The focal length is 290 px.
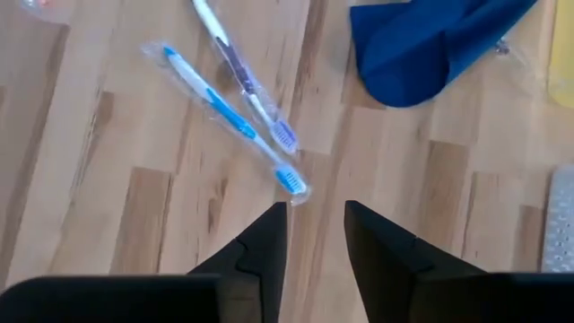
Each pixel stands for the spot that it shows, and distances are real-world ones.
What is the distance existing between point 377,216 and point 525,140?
10.36 inches

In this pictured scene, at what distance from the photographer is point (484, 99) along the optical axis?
271 millimetres

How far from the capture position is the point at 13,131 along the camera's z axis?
0.265 meters

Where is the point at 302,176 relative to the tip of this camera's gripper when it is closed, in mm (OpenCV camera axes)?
(-2, -5, 154)

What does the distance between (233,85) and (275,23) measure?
0.236 feet

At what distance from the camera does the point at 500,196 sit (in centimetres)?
26.4

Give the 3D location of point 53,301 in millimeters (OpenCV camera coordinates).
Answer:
(-29, 17, 35)

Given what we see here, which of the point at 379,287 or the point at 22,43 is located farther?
the point at 22,43

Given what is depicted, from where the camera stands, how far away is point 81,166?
262 millimetres

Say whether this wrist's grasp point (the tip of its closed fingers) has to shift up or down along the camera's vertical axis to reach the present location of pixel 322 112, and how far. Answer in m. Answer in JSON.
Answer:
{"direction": "up", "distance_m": 0.063}

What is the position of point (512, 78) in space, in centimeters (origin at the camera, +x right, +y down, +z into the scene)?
(20.8, -7.8, 27.2)

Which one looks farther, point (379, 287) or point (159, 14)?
point (159, 14)

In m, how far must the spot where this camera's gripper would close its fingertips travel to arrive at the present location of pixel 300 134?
0.163

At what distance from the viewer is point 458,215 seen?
26.2 centimetres

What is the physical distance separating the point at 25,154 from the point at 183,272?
18.1 cm

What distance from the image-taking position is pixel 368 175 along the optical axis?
264 mm

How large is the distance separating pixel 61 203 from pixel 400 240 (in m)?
0.302

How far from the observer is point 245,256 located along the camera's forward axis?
0.064m

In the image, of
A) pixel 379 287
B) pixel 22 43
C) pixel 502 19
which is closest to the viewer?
pixel 379 287

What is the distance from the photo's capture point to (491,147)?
267 millimetres

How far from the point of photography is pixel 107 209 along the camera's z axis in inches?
10.22

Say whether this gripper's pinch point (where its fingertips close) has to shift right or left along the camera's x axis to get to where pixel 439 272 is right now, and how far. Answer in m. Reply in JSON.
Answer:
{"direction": "right", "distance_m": 0.018}

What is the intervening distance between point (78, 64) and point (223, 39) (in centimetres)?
14.0

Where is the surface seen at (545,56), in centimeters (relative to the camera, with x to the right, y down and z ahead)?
(24.1, -9.9, 27.4)

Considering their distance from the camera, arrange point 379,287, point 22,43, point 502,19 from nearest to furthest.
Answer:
point 379,287
point 502,19
point 22,43

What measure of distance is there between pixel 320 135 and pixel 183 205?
13.9 cm
